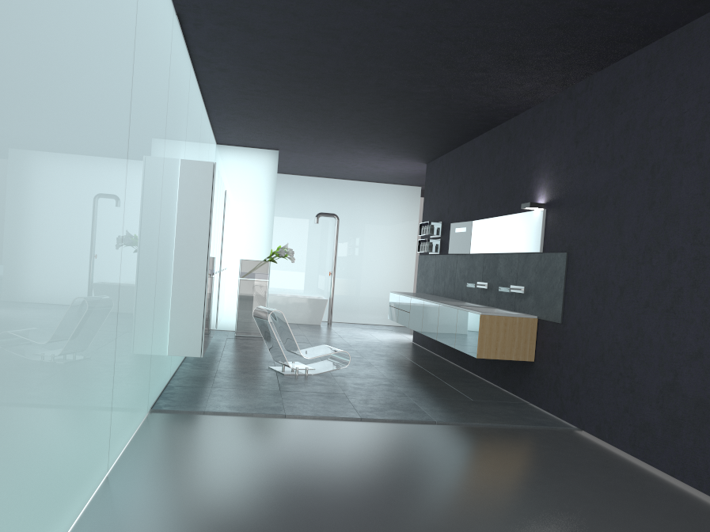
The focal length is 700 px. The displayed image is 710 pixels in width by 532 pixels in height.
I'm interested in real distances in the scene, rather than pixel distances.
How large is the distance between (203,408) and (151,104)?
300 cm

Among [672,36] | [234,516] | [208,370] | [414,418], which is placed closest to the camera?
[234,516]

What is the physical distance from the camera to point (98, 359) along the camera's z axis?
420 cm

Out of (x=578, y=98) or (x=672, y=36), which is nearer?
(x=672, y=36)

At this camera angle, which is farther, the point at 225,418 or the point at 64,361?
the point at 225,418

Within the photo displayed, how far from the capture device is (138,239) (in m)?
5.38

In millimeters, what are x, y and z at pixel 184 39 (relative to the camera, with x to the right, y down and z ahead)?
(-1803, -2379, 7489)

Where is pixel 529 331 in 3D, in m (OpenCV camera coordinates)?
(2.13, 0.80, 8.55)

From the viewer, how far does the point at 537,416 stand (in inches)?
309

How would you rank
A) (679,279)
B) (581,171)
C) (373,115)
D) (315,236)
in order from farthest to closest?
1. (315,236)
2. (373,115)
3. (581,171)
4. (679,279)

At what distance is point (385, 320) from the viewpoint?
18.8 meters

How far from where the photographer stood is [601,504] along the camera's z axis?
4.90m

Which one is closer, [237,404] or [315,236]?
[237,404]

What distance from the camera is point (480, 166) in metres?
11.3

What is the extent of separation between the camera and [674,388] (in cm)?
575

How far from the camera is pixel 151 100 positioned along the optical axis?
5593 mm

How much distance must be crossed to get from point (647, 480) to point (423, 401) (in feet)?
9.88

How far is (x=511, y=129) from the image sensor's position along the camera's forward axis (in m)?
10.0

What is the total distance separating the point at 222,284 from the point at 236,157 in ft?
11.4

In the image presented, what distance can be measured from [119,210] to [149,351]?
2.25 metres

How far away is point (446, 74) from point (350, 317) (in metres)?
11.2

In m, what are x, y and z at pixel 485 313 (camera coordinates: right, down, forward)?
(1.58, 0.58, 8.47)

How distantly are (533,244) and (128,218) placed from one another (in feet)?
18.0
